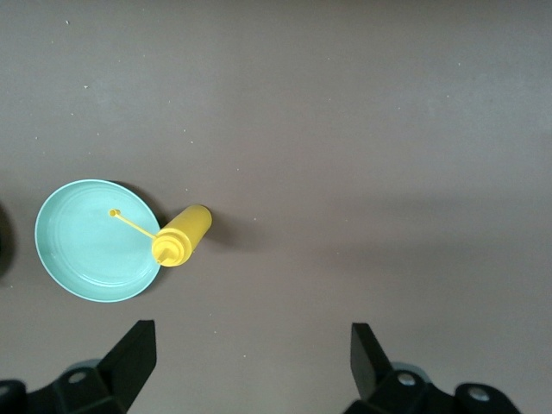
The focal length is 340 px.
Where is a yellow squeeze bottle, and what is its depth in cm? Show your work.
Position in the image: (175, 241)
Opposite edges: (170, 223), (195, 248)
Apparent size = √((195 - 170)² + (248 - 223)²) = 35 px
Real size ≈ 4.3 cm
Distance = focal length · real size / apparent size = 340 · 4.3 / 35 = 41.8 cm
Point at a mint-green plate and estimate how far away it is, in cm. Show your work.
Position in the image: (92, 254)
Opposite edges: (97, 179), (97, 301)
Apparent size = 301 - 179 = 122 px
Real size ≈ 19.7 cm
Distance = focal length · real size / apparent size = 340 · 19.7 / 122 = 54.9 cm
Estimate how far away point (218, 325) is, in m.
0.57
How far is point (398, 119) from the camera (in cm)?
49.1
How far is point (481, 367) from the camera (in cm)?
57.8
